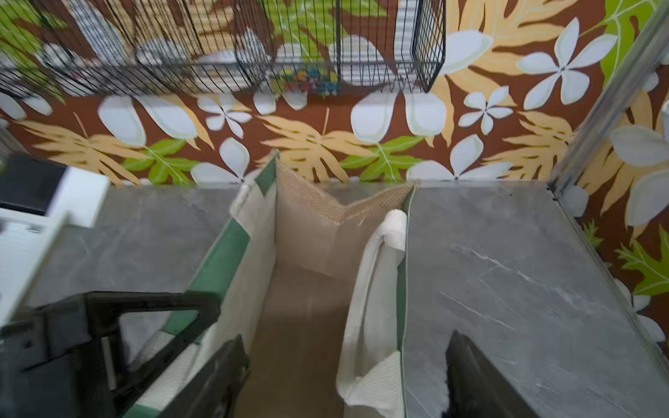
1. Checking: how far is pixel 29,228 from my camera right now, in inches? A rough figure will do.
6 in.
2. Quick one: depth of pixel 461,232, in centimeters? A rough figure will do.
55 cm.
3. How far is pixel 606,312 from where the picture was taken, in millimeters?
450 mm.
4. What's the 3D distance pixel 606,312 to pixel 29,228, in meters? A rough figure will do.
0.67 m.
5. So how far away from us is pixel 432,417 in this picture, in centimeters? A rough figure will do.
38 cm.
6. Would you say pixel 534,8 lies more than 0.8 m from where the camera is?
Nope.
